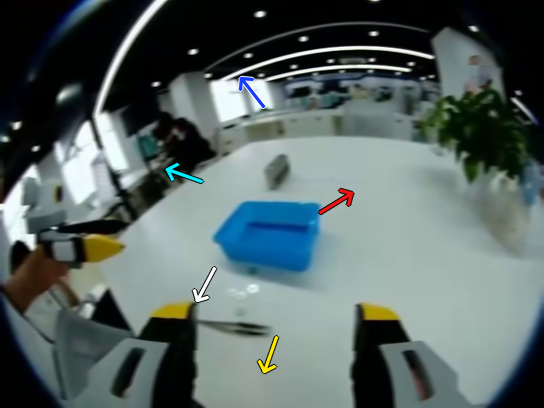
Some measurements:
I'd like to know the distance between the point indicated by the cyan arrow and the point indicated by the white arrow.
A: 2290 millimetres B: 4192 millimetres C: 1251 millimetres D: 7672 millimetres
A
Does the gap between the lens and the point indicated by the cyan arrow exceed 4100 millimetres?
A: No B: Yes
A
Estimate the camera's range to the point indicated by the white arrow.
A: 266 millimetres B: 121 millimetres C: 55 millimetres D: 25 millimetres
A
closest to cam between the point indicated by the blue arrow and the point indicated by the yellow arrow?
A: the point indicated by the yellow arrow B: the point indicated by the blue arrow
A
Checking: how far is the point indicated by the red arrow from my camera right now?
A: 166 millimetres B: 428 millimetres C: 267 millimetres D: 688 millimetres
B
